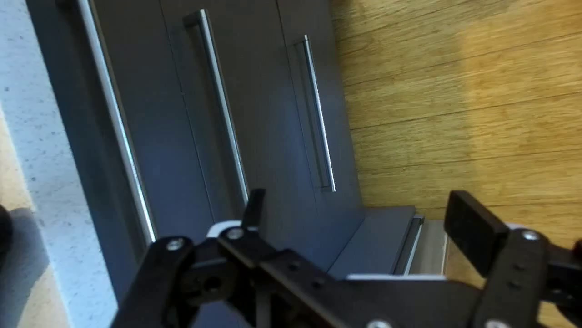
The distance from the camera to point (108, 59) is 30.3cm.
The actual distance between point (373, 79) and the floor near (432, 105) is close to 18.4cm.
In this image, the depth of point (128, 274) is roughly 31.5cm.
With point (507, 294) set to zero depth, the floor near (432, 105) sits at 86.0cm.
Measured from the camera, the closer of point (286, 117) and the grey panel near (375, 239) is point (286, 117).
From the look of it, point (373, 79) is 99.6cm from the camera.
Point (534, 86) has a depth from the camera of 82.9cm.
